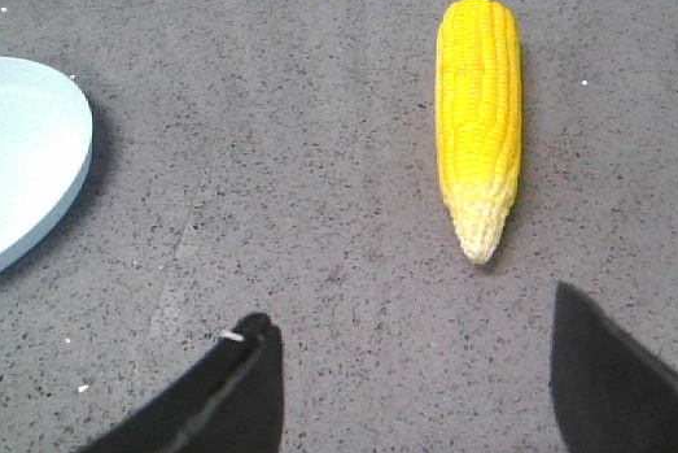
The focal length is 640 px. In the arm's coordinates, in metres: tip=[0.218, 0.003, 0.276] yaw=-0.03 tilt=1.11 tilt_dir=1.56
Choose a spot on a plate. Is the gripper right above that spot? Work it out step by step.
Plate: pixel (35, 161)
Going straight down, the gripper lands: below the image
Offset right in the image ≈ -0.226 m
Offset up in the image ≈ 0.206 m
Image right, in the arm's axes = (cos(yaw), sin(yaw)) = (cos(-0.03), sin(-0.03)) = (1.000, -0.030)
Image up, in the arm's axes = (-sin(yaw), cos(yaw)) = (0.030, 1.000)
Move = offset right × image right + offset up × image up = -0.226 × (1.000, -0.030) + 0.206 × (0.030, 1.000) = (-0.220, 0.213) m
New position = tip + move = (0.218, 0.003) + (-0.220, 0.213) = (-0.002, 0.216) m
Length of the move = √((-0.220)² + 0.213²) = 0.306 m
Lined up (within 0.02 m)? 0.306 ≥ 0.02, so no
